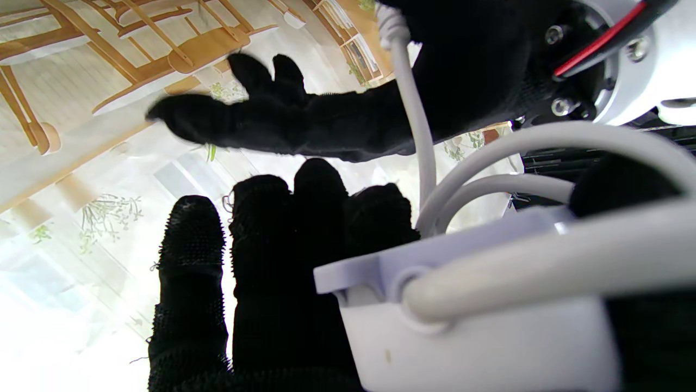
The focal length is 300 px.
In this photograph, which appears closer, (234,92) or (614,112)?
(614,112)

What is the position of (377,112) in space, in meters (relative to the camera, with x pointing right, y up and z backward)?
(0.017, 0.040, -0.139)

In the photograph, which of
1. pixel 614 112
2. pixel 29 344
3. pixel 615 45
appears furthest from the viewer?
pixel 29 344

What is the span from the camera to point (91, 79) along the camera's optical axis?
0.473 meters

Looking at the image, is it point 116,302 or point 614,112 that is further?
point 116,302

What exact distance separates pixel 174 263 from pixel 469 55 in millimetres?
143

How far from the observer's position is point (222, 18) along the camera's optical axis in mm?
622

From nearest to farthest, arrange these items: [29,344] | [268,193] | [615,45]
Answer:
[268,193] → [615,45] → [29,344]

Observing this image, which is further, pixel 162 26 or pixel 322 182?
pixel 162 26

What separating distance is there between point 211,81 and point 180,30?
116mm

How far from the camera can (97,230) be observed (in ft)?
1.431

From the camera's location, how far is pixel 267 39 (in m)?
0.661

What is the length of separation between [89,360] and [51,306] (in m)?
0.091

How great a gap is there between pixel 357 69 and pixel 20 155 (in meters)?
0.694

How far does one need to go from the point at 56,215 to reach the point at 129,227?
0.090 meters

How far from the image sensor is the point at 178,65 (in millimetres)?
547

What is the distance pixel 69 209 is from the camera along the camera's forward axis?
0.425 metres

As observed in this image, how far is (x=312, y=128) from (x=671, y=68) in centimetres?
17.5

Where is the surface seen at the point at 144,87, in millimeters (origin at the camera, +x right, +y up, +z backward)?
(-337, 192, -508)

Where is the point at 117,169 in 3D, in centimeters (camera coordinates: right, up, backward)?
(-35.0, 4.6, -46.2)

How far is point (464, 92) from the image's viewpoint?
5.42 inches

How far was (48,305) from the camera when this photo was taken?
1.300 ft

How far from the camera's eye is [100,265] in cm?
43.1
